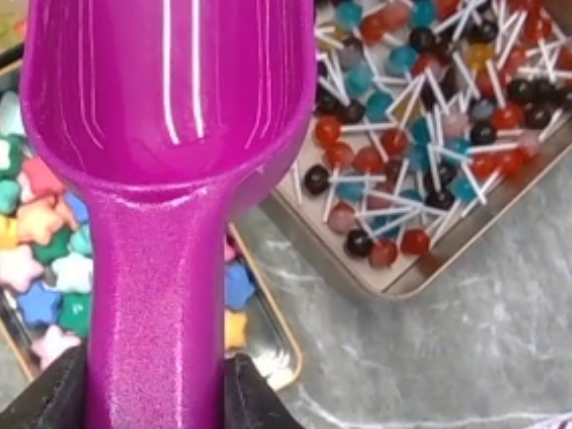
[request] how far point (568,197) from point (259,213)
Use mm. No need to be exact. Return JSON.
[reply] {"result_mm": 169}
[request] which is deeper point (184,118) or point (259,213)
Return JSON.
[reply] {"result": "point (259,213)"}
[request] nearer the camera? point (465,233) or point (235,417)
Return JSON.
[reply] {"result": "point (235,417)"}
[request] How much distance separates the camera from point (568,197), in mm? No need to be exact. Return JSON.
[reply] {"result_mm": 453}
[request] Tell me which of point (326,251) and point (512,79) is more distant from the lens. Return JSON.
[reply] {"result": "point (512,79)"}
